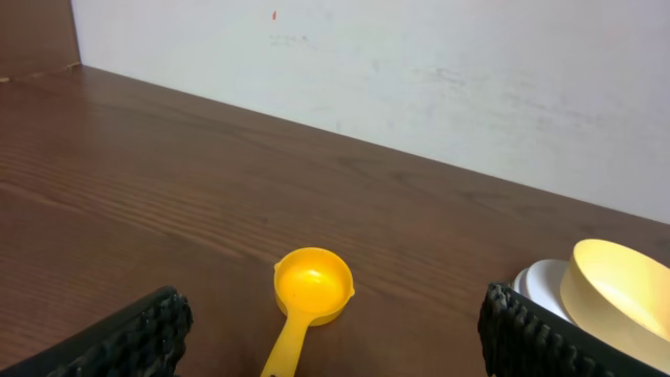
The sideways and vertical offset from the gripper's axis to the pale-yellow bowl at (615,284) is 27.1 cm to the right and 15.6 cm down.
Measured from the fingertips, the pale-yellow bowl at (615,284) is 36.2 cm away.
